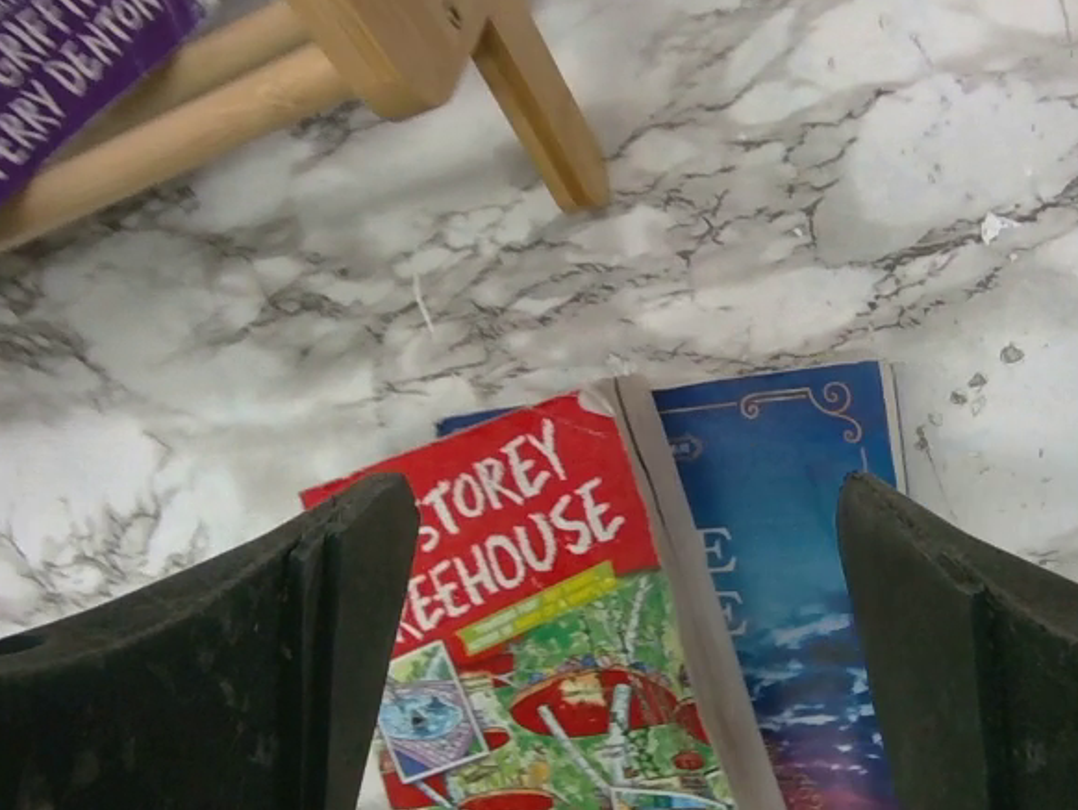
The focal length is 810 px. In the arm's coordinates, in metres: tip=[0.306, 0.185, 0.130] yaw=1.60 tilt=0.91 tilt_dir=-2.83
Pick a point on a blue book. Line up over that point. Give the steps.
Blue book: at (780, 430)
Where the gripper would land: (734, 449)
Error right in the picture ≈ 0.013 m
Error up in the picture ≈ 0.006 m
Picture right, in the arm's axes = (cos(yaw), sin(yaw)) = (cos(1.60), sin(1.60)) = (-0.029, 1.000)
Picture up, in the arm's axes = (-sin(yaw), cos(yaw)) = (-1.000, -0.029)
Move = error right × picture right + error up × picture up = 0.013 × (-0.029, 1.000) + 0.006 × (-1.000, -0.029) = (-0.006, 0.013) m
New position = tip + move = (0.306, 0.185) + (-0.006, 0.013) = (0.300, 0.198) m
Distance to move = √((-0.006)² + 0.013²) = 0.014 m
Lined up before the move (within 0.02 m)? 0.014 < 0.02, so yes
